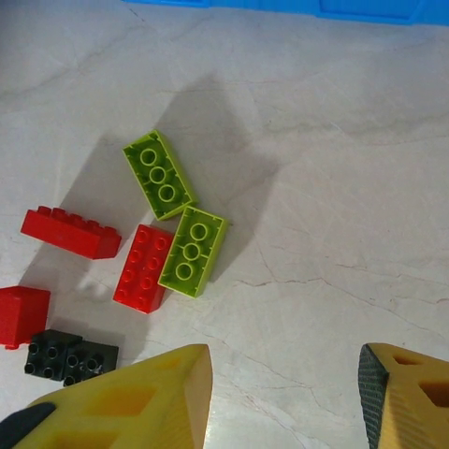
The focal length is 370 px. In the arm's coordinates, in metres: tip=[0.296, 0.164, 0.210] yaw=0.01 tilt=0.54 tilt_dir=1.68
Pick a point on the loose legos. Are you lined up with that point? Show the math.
Loose legos: pixel (193, 251)
Going straight down, the gripper lands at: (300, 289)
Gap right in the image ~ -0.082 m
Gap up in the image ~ 0.032 m
Image right, in the arm's axes = (cos(yaw), sin(yaw)) = (cos(0.01), sin(0.01)) = (1.000, 0.010)
Image up, in the arm's axes = (-sin(yaw), cos(yaw)) = (-0.010, 1.000)
Move = gap right * image right + gap up * image up = -0.082 * (1.000, 0.010) + 0.032 * (-0.010, 1.000) = (-0.082, 0.031) m
Goal = tip + move = (0.296, 0.164) + (-0.082, 0.031) = (0.214, 0.195) m
Length of the move = sqrt((-0.082)**2 + 0.031**2) = 0.088 m
Lined up (within 0.02 m)? 0.088 >= 0.02, so no
